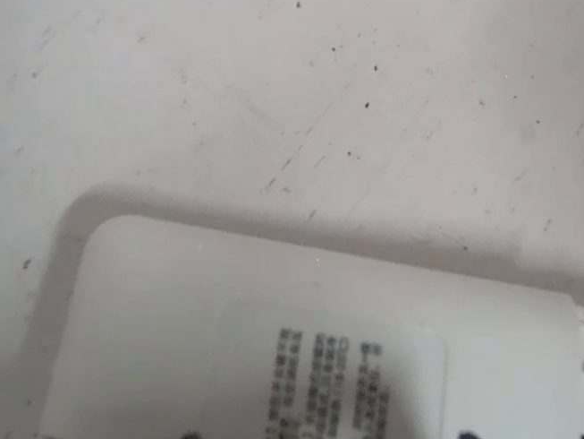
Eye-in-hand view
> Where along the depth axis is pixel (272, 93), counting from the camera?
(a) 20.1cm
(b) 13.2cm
b
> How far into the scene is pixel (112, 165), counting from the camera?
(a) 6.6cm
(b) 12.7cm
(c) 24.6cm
b
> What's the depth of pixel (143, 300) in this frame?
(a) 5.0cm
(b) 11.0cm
b
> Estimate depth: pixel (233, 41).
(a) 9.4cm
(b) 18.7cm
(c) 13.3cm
c
